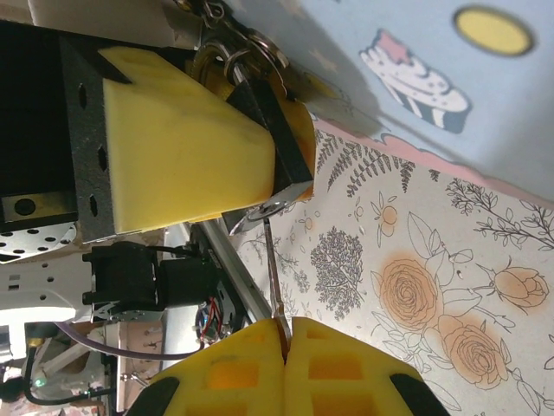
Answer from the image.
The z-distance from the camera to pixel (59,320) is 0.36m.
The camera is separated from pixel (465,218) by 0.15m.
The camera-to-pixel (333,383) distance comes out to 0.06m.
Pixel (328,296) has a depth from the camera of 0.24m.
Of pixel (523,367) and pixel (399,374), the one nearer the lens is pixel (399,374).
